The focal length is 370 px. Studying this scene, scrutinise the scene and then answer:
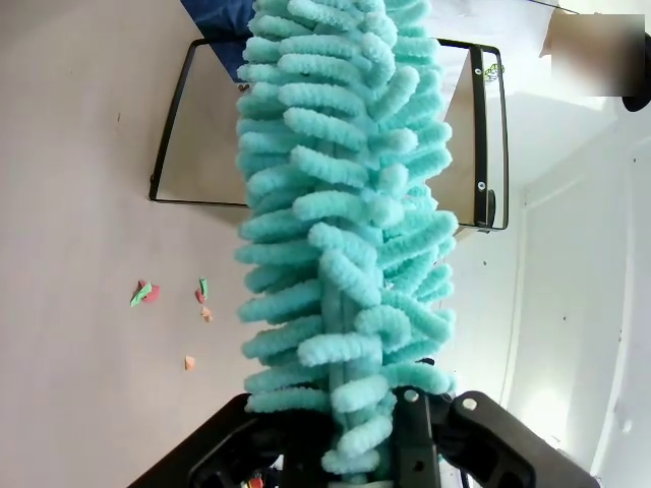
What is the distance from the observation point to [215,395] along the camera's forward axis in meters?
0.574

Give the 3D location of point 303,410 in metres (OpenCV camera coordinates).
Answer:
(-0.006, 0.044, 0.093)

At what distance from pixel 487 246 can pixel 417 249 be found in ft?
12.736

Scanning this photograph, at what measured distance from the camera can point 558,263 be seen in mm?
2694

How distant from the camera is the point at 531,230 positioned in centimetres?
334.2

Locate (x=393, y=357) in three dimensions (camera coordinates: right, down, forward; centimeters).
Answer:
(1.9, 3.1, 10.0)

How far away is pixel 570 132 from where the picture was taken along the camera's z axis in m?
2.239

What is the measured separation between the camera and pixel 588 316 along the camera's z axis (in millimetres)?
2096

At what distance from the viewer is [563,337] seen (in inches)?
96.06

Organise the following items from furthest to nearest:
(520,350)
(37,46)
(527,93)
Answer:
(520,350), (527,93), (37,46)

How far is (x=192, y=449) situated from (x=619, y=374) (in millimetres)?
2451

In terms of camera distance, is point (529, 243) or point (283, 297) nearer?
point (283, 297)

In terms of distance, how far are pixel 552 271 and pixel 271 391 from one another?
3.353 m

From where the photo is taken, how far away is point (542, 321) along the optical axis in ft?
9.455

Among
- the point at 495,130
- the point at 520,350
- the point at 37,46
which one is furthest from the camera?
the point at 520,350

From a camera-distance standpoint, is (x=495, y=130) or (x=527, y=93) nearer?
(x=495, y=130)

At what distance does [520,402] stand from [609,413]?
153.0cm

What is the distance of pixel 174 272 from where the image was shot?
427 millimetres

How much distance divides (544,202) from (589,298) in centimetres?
122.7

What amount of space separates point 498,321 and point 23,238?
3.957 m

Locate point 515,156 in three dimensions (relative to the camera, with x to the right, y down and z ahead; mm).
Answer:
(1685, -830, 2903)

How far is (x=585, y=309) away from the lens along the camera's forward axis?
84.73 inches
